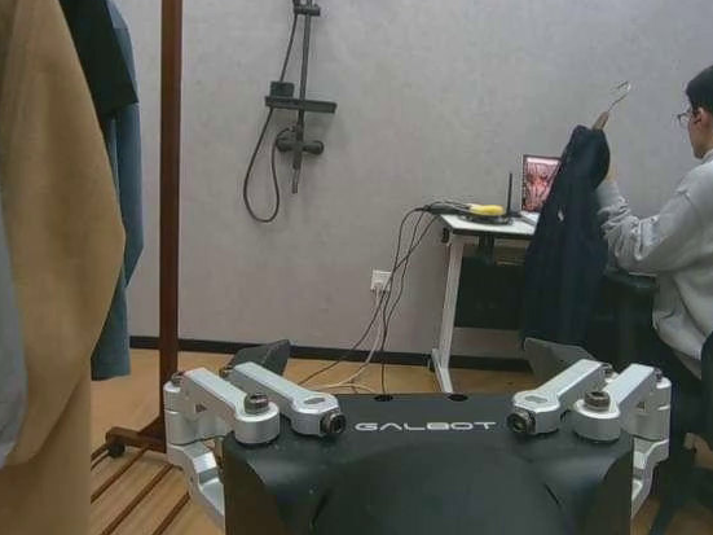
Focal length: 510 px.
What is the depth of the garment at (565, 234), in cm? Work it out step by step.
Real size ≈ 18.9 cm
Edge pixels: (537, 226), (606, 246)
Size in the image = sqrt((606 - 537)^2 + (246 - 226)^2) = 72 px
Distance from the camera = focal length * real size / size in the image = 510 * 18.9 / 72 = 133.9 cm
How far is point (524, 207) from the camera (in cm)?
201.9
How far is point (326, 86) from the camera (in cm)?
209.4
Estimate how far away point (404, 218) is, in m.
2.152
